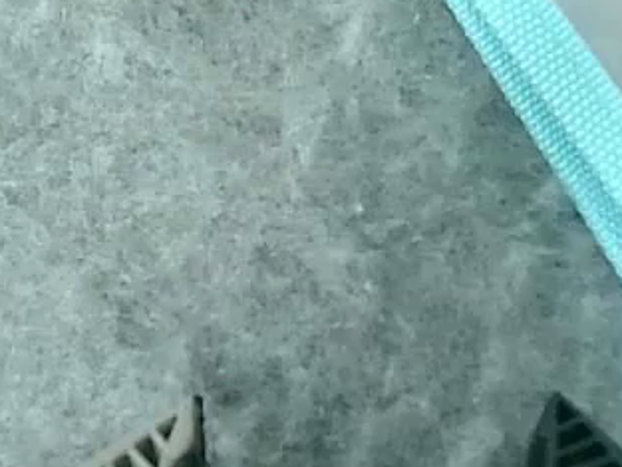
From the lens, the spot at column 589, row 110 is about 0.15 m away.
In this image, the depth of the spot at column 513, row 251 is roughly 0.15 m.
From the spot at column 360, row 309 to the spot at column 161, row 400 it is 0.04 m.
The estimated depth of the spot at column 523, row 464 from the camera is 0.14 m.
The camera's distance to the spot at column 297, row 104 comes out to 0.16 m.
